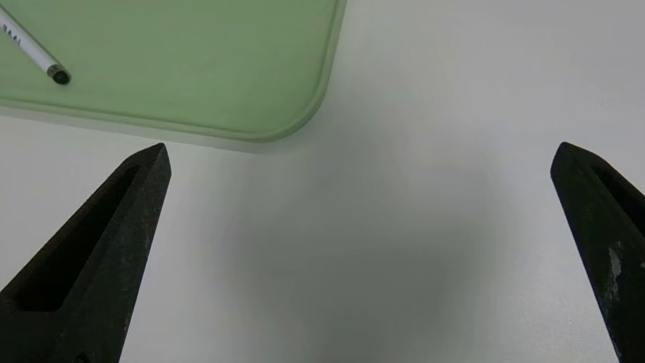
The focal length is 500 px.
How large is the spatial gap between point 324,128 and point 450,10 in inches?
3.38

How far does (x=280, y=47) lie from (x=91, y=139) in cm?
11.8

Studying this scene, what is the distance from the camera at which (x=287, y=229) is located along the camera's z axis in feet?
0.778

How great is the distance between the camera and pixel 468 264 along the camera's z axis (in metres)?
0.216

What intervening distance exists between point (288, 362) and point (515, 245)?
111mm

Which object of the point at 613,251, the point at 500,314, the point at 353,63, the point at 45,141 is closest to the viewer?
the point at 613,251

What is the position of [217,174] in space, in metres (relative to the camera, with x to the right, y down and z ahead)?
(-0.054, -0.003, 0.253)

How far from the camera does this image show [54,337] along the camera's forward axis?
0.219 feet

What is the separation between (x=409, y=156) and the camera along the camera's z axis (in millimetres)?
233

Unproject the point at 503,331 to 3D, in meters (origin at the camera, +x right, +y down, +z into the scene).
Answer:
(0.074, 0.062, 0.206)

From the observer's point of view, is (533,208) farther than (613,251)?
Yes

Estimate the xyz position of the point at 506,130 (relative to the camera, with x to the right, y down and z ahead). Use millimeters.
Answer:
(83, -23, 226)

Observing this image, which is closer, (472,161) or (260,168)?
(472,161)

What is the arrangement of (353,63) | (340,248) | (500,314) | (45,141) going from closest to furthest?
(500,314), (340,248), (353,63), (45,141)

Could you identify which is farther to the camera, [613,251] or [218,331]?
[218,331]

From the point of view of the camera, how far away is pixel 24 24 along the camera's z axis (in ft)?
1.005

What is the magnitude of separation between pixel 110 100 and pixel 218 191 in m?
0.088

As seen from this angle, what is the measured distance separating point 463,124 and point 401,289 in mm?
81

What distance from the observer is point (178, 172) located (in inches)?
10.16

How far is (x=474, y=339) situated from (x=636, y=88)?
131 mm

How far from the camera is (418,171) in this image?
230 mm

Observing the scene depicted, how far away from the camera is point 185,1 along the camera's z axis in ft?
0.926

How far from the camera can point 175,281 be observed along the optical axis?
24.3cm
